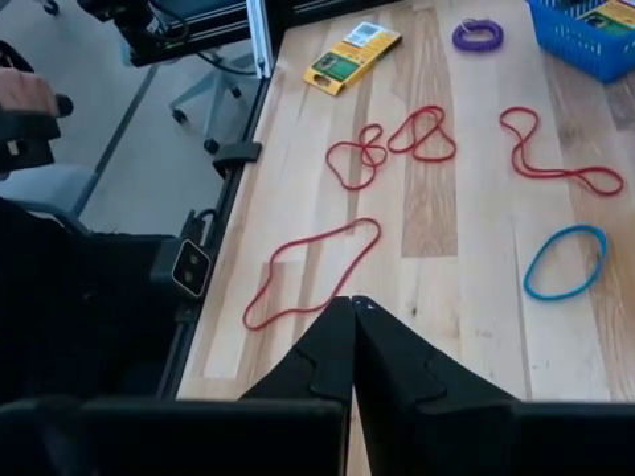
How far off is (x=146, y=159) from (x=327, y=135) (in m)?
1.84

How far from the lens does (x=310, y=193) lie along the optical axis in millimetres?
443

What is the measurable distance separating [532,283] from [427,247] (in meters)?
0.08

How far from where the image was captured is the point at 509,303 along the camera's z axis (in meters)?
0.32

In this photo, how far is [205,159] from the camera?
1.92 metres

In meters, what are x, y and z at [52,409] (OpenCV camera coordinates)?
(-0.021, 0.014, 0.033)

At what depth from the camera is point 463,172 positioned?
1.297 ft

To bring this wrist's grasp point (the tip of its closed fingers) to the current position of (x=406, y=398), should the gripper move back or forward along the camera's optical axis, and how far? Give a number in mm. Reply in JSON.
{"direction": "back", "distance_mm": 49}

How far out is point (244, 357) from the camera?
0.36 m

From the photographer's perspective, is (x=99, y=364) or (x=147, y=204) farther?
(x=147, y=204)

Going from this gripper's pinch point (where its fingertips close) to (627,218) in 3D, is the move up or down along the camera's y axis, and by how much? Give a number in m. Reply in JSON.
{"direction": "up", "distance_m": 0.034}

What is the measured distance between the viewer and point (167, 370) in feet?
1.25

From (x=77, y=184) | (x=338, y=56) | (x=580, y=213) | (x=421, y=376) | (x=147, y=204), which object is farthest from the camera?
(x=147, y=204)

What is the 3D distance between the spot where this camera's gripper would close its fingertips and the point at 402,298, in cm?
24.7

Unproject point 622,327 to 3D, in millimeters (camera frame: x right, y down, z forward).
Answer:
(203, 59, 285)

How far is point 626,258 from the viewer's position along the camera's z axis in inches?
12.14

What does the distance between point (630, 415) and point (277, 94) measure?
0.57 meters

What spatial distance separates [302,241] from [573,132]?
26.1 cm

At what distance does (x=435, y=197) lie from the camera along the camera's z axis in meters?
0.39

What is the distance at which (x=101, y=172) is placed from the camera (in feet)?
7.12

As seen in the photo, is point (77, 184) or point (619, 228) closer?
point (619, 228)

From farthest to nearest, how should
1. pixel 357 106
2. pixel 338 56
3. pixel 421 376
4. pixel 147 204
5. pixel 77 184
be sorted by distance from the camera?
pixel 147 204 → pixel 77 184 → pixel 338 56 → pixel 357 106 → pixel 421 376

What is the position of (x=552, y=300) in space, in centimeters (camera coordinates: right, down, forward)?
(16.9, 4.5, 30.9)

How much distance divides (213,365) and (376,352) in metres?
0.32

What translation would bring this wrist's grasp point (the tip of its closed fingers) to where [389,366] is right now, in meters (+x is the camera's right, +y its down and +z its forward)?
(0.003, 0.001, -0.041)

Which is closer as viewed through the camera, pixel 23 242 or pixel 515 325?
pixel 515 325

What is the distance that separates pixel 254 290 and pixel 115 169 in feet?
6.65
